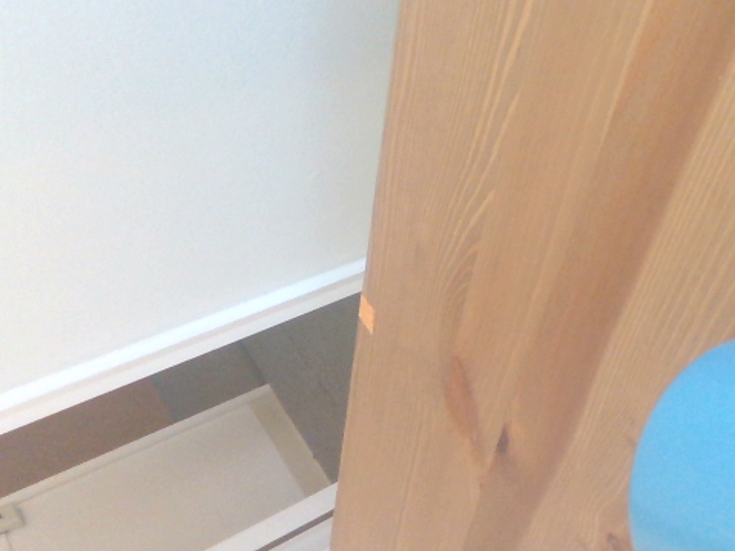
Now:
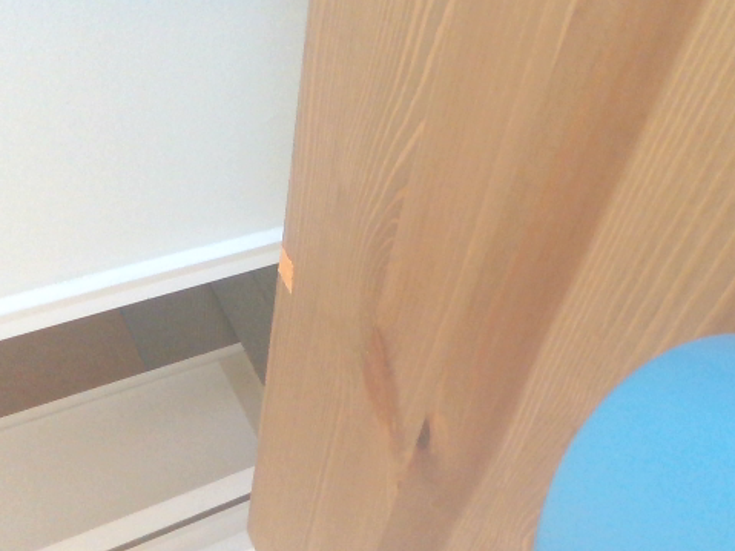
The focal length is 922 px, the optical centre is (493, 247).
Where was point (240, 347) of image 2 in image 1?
[268, 388]
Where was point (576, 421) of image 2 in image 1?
[634, 414]
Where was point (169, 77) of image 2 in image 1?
[229, 152]
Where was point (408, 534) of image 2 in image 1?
[492, 527]
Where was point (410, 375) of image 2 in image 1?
[488, 392]
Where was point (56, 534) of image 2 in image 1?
out of view
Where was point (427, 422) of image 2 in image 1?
[505, 430]
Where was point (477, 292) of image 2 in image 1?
[546, 320]
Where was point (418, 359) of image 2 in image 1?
[495, 379]
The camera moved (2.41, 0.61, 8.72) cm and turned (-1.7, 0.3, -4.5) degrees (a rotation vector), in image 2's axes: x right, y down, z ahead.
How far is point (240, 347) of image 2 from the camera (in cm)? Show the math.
Same point in image 1: (268, 388)
Lens distortion: small
Without the rotation = (268, 388) rotated by (1.7, -0.3, 4.5) degrees = (254, 342)
Parallax in x = 254 - 240 = 14 px
Pixels from centre = 254 - 493 = -239 px
Depth = (focal length * move right - pixels from centre * move ahead) / parallax = (922 * 2.41 - (-239) * 8.72) / 14 = (2222.02 - (-2084.08)) / 14 = 4306.1 / 14 = 307.6 cm
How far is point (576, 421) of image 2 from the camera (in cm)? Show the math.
Same point in image 1: (634, 414)
Lens distortion: small
Without the rotation = (634, 414) rotated by (1.7, -0.3, 4.5) degrees = (616, 396)
Parallax in x = 616 - 576 = 40 px
Pixels from centre = 616 - 493 = 123 px
Depth = (focal length * move right - pixels from centre * move ahead) / parallax = (922 * 2.41 - 123 * 8.72) / 40 = (2222.02 - 1072.56) / 40 = 1149.46 / 40 = 28.7 cm
